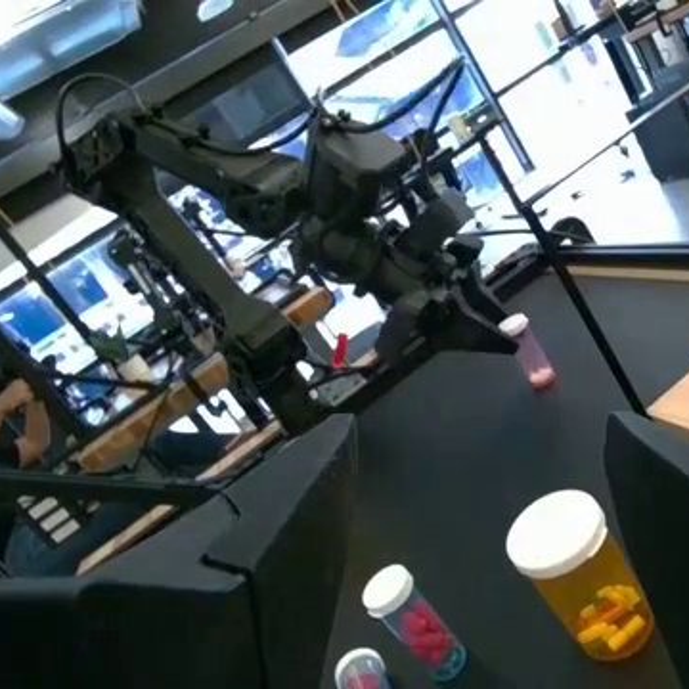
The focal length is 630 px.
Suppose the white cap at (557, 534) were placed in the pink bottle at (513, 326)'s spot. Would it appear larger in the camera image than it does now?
no
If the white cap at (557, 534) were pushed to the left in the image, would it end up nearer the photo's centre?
yes
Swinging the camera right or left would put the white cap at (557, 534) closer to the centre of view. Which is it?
right
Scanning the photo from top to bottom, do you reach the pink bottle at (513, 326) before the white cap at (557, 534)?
yes
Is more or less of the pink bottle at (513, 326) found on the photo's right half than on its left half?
more
